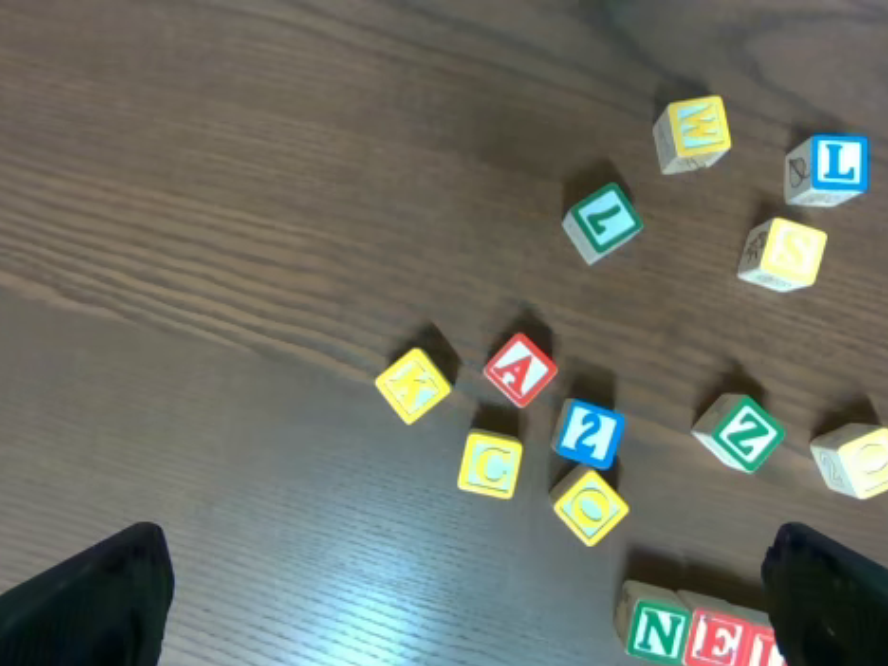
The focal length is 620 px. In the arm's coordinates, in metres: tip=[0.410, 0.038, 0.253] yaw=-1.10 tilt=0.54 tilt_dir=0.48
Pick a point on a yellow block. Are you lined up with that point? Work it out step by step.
Yellow block: at (488, 473)
Where the gripper would land: (461, 440)
Gap right in the picture ≈ 0.015 m
Gap up in the picture ≈ -0.015 m
Picture right, in the arm's axes = (cos(yaw), sin(yaw)) = (cos(-1.10), sin(-1.10)) = (0.454, -0.891)
Picture up, in the arm's axes = (-sin(yaw), cos(yaw)) = (0.891, 0.454)
Move = gap right × picture right + gap up × picture up = 0.015 × (0.454, -0.891) + (-0.015) × (0.891, 0.454) = (-0.007, -0.020) m
New position = tip + move = (0.410, 0.038) + (-0.007, -0.020) = (0.403, 0.018) m
Distance to move = √((-0.007)² + (-0.020)²) = 0.021 m
Lined up (within 0.02 m)? 0.021 ≥ 0.02, so no
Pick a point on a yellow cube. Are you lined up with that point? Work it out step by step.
Yellow cube: at (412, 386)
Where the gripper would land: (461, 440)
Gap right in the picture ≈ -0.026 m
Gap up in the picture ≈ 0.030 m
Picture right, in the arm's axes = (cos(yaw), sin(yaw)) = (cos(-1.10), sin(-1.10)) = (0.454, -0.891)
Picture up, in the arm's axes = (-sin(yaw), cos(yaw)) = (0.891, 0.454)
Move = gap right × picture right + gap up × picture up = -0.026 × (0.454, -0.891) + 0.030 × (0.891, 0.454) = (0.015, 0.037) m
New position = tip + move = (0.410, 0.038) + (0.015, 0.037) = (0.425, 0.075) m
Distance to move = √(0.015² + 0.037²) = 0.040 m
Lined up (within 0.02 m)? 0.040 ≥ 0.02, so no
